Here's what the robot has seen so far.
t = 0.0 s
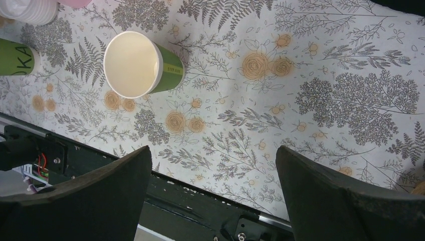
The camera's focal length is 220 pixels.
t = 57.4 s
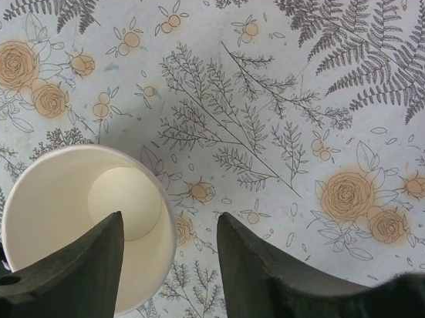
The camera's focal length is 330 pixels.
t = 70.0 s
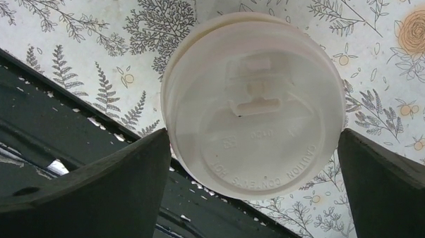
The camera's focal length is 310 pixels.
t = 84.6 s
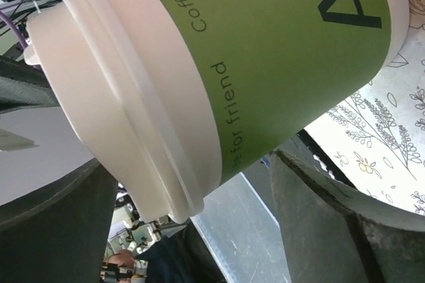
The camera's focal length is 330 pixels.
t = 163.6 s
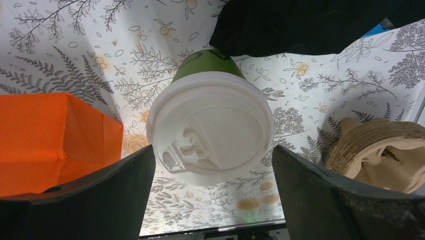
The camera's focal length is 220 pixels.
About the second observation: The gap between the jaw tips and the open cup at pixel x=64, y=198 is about 0.10 m.
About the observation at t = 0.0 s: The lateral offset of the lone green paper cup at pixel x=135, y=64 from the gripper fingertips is 0.12 m to the left.
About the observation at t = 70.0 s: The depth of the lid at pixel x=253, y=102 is 0.13 m.
